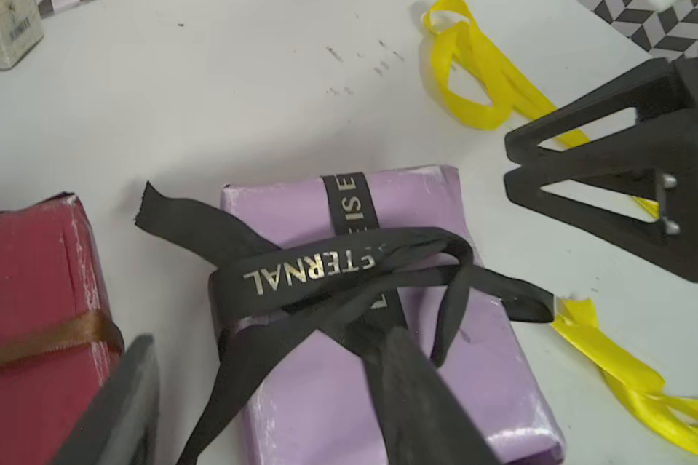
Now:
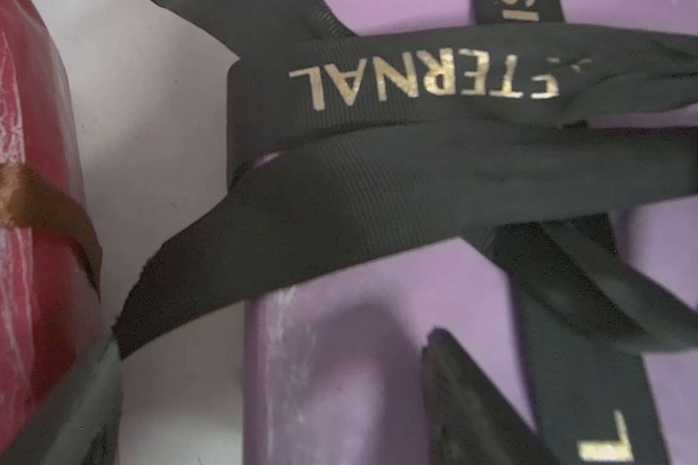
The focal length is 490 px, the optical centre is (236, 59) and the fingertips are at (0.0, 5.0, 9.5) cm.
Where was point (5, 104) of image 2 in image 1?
[88, 278]
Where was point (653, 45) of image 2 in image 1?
[409, 233]
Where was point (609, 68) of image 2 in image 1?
[394, 246]
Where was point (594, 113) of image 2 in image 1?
[392, 266]
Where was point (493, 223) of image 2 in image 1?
[344, 322]
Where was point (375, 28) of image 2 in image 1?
[283, 241]
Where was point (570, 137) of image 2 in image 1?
[383, 278]
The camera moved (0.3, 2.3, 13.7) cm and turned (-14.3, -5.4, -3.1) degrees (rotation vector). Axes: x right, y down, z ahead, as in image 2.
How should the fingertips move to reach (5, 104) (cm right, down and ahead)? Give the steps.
Match in image 1: (88, 278)
Lens distortion: small
With the camera's turn undone = (88, 278) rotated by (14.3, 5.4, 3.1) degrees = (139, 134)
Shift in x = 139 − 5 = 134 px
Pixels from centre = 139 − 236 = -97 px
Depth = (focal length × move right − pixels from centre × move ahead) ÷ shift = (490 × 0.3 − (-97) × 13.7) ÷ 134 = (147 − (-1328.9)) ÷ 134 = 1475.9 ÷ 134 = 11.0 cm
Right of the camera = (x − centre x) × depth ÷ focal length = (5 − 236) × 11.0 ÷ 490 = -5.2 cm
Down from the camera = (y − centre y) × depth ÷ focal length = (104 − 59) × 11.0 ÷ 490 = 1.0 cm
From the fingertips = (right, down, depth) − fingertips = (-5.2, 1.0, 11.0) − (0.0, 5.0, 9.5) = (-5.2, -4.0, 1.5) cm
Would closing now pinch that exact spot? no
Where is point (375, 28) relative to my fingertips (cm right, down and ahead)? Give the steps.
Match in image 1: (283, 241)
Lens distortion: small, but non-square pixels can throw off triangulation
Estimated depth ≈ 12.9 cm
Right of the camera = (x − centre x) × depth ÷ focal length = (375 − 236) × 12.9 ÷ 490 = 3.7 cm
Down from the camera = (y − centre y) × depth ÷ focal length = (28 − 59) × 12.9 ÷ 490 = -0.8 cm
From the fingertips = (right, down, depth) − fingertips = (3.7, -0.8, 12.9) − (0.0, 5.0, 9.5) = (3.7, -5.8, 3.4) cm
Would closing now pinch that exact spot? no
